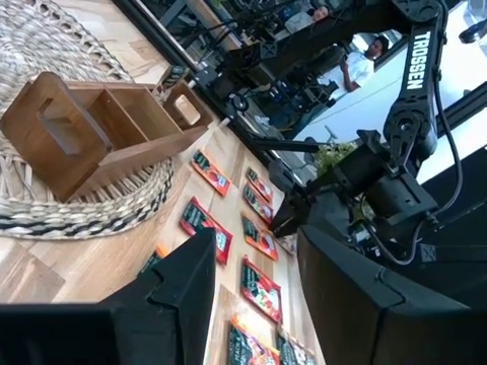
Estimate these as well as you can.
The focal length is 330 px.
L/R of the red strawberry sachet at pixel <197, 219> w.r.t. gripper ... left
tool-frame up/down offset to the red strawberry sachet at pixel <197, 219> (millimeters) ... down: 117
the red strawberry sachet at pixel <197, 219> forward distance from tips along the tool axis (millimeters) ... 260
